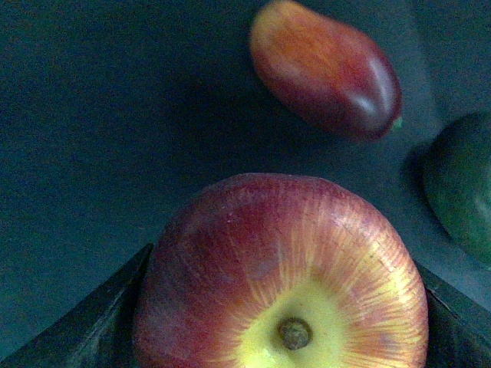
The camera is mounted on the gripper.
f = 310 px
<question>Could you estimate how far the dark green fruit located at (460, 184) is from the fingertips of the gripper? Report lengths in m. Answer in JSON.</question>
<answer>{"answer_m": 0.142}</answer>
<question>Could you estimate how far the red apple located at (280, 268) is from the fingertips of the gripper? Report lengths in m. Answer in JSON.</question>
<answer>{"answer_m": 0.039}</answer>
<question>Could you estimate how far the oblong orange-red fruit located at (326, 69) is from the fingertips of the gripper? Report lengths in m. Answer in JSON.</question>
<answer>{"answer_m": 0.126}</answer>
